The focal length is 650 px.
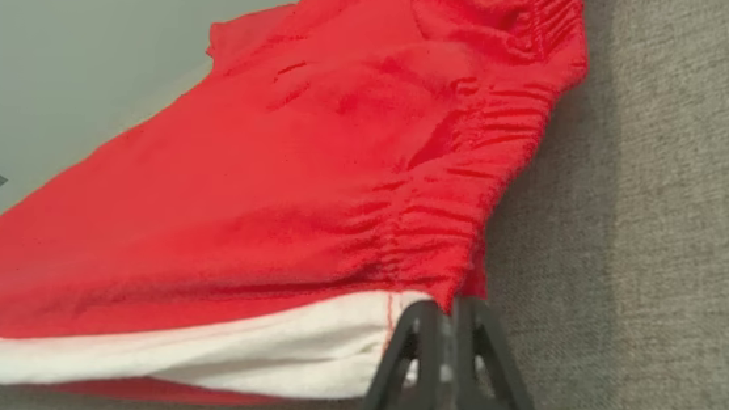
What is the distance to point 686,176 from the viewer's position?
0.445ft

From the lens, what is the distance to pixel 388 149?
0.562 ft

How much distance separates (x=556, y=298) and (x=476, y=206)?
0.090ft

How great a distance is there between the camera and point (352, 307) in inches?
5.68

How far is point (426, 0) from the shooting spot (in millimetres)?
193

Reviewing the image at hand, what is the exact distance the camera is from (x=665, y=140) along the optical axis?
144 millimetres

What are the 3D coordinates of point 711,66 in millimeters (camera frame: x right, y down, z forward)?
(82, -33, 148)

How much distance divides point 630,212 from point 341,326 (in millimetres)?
69

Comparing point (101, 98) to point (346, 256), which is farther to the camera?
point (101, 98)

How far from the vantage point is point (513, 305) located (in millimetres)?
145

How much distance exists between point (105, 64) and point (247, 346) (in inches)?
27.81

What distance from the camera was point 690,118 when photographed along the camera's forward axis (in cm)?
14.3

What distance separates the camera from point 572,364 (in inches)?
5.03

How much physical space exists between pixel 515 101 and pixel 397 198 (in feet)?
0.126

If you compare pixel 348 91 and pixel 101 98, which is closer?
pixel 348 91

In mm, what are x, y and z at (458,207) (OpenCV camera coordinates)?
(21, 1, 140)

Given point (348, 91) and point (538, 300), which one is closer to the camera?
point (538, 300)

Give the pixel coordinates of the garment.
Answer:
(317, 164)
